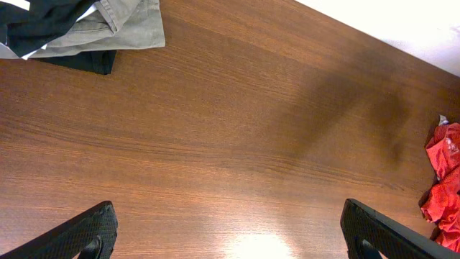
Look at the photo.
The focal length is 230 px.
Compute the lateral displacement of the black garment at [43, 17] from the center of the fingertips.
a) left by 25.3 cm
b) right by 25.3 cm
a)
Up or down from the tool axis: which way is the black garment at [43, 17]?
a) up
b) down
a)
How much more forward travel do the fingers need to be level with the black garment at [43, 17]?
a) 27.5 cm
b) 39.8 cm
a)
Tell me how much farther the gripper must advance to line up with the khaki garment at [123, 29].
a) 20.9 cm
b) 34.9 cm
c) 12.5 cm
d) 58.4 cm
b)
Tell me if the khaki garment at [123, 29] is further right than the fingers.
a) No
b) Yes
a)
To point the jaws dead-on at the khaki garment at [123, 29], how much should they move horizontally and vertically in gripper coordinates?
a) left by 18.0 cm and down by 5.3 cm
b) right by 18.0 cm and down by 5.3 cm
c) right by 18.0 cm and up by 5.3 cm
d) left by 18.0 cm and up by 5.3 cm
d)
